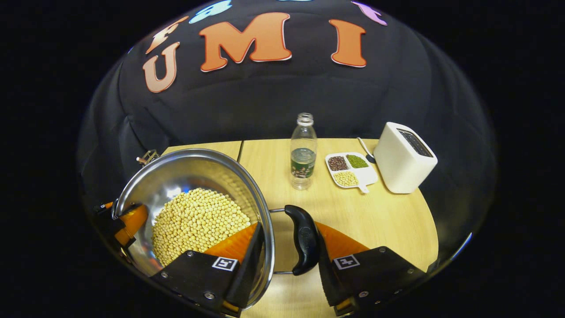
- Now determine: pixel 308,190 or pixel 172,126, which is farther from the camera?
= pixel 172,126
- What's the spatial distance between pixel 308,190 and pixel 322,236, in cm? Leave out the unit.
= 23.3
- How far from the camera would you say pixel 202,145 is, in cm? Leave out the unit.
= 49.4
